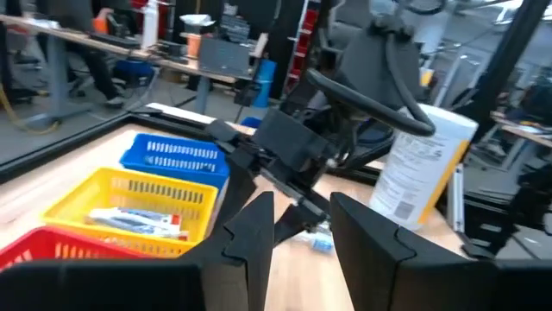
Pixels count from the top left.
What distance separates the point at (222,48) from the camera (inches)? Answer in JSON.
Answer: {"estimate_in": 79.8}
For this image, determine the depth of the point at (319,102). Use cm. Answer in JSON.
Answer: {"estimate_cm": 26.8}
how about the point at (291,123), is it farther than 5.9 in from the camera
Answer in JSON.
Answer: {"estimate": true}
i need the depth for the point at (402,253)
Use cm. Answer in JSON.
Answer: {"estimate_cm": 6.1}
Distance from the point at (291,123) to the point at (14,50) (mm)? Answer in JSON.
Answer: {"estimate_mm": 3116}
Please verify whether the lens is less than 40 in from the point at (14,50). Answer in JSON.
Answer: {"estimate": false}
